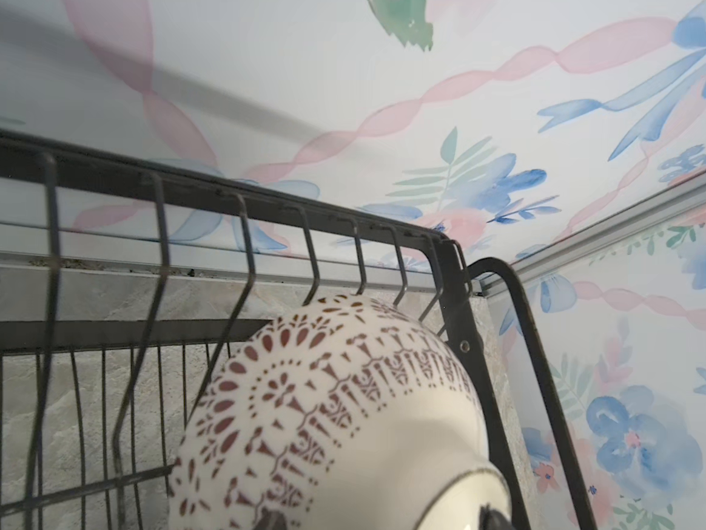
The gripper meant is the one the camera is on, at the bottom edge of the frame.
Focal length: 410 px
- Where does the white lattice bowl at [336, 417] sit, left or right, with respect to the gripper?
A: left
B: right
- A
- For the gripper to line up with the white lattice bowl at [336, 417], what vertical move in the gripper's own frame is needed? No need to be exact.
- 2 cm up.
